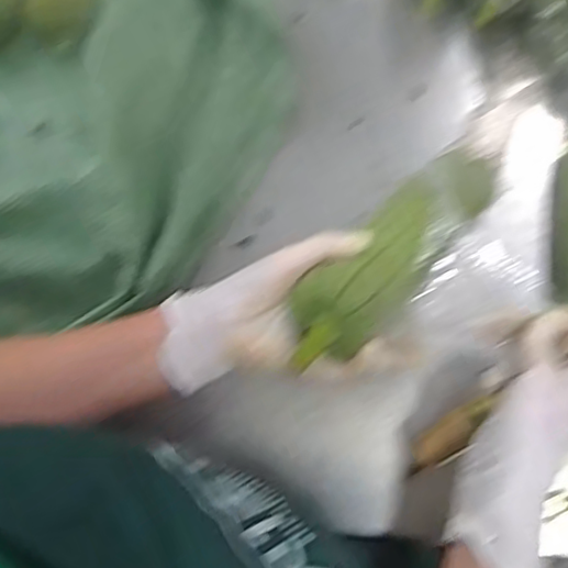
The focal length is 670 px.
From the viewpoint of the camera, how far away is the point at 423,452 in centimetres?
45.9

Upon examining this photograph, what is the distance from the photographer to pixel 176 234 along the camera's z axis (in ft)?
1.742

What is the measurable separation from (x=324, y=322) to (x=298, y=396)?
12.0cm

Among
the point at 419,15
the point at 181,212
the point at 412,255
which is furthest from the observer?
the point at 419,15

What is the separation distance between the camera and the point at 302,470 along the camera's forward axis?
525 mm

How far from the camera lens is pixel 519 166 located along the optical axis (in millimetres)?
550

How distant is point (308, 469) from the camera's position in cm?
52.4

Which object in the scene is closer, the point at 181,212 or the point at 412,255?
the point at 412,255

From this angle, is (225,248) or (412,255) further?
(225,248)

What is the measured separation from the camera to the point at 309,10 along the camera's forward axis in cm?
62.2

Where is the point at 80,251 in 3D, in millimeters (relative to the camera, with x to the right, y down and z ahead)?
(-147, -28, 525)

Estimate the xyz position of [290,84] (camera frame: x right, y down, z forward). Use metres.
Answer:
(0.006, -0.178, 0.584)

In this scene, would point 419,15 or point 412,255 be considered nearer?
point 412,255

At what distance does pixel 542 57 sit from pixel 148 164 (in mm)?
344

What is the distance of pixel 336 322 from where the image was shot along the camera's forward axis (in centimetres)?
42.4

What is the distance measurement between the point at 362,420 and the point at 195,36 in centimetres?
35.2

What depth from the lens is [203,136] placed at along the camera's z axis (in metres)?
0.564

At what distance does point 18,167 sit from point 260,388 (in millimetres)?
256

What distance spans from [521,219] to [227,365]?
0.268 meters

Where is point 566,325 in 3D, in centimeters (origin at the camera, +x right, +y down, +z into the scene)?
(18.0, 2.7, 41.6)

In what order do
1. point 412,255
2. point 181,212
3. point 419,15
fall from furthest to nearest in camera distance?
point 419,15 → point 181,212 → point 412,255

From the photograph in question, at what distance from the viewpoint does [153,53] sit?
22.56 inches

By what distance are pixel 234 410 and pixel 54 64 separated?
34.1 cm
